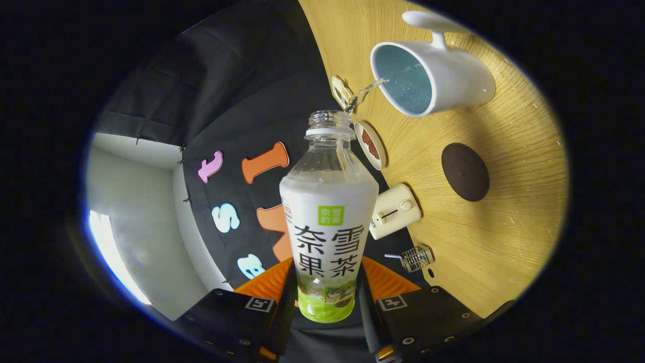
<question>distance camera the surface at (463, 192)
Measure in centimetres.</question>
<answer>18.0 centimetres.</answer>
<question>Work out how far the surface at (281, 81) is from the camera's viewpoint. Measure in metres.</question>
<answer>0.871 metres.</answer>
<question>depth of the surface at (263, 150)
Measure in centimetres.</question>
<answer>86.0 centimetres.</answer>
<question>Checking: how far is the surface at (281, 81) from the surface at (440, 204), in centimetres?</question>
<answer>111.9 centimetres.</answer>
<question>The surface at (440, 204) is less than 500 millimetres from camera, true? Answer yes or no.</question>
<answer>Yes.</answer>
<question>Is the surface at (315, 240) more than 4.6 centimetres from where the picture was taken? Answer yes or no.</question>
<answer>Yes.</answer>
